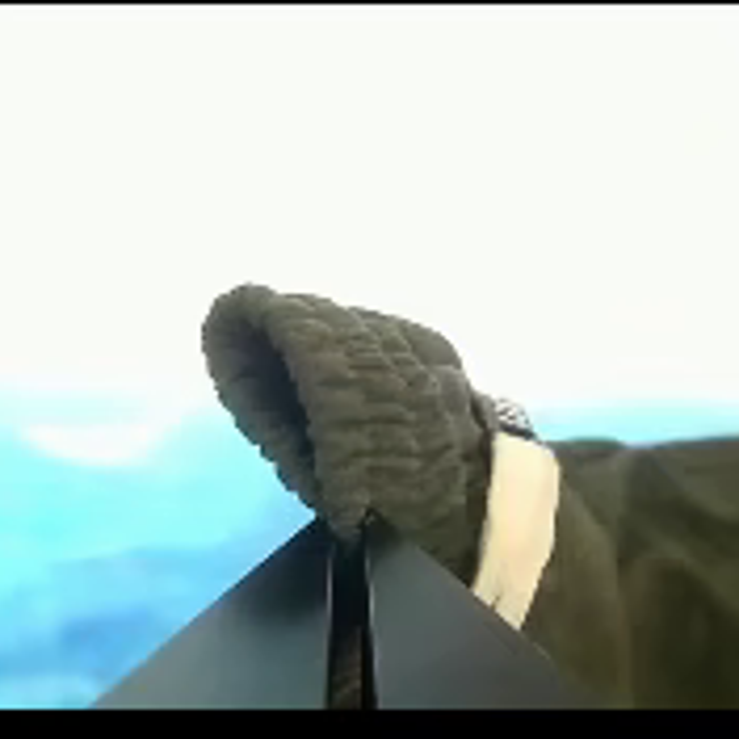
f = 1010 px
**Between the spot at <48, 526> and the spot at <678, 220>, which is at greater depth?**
the spot at <678, 220>

**between the spot at <552, 102> and the spot at <98, 463> which is further from camera**
the spot at <552, 102>

**what depth is the spot at <648, 140> at**
593 mm

